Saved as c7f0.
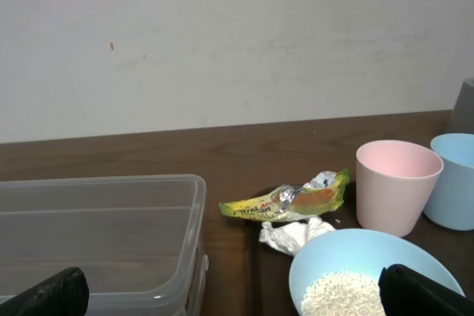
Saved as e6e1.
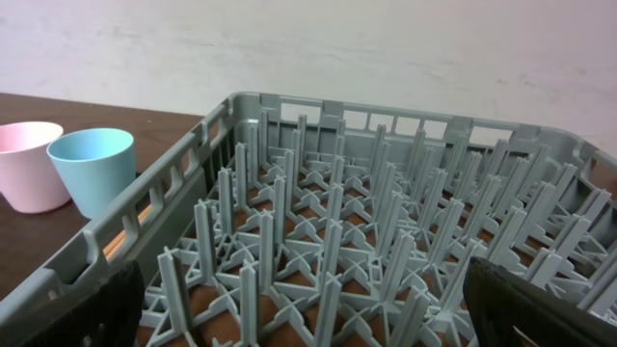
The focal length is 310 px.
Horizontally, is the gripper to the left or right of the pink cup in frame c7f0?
left

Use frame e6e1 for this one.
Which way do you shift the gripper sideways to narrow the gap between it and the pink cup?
left

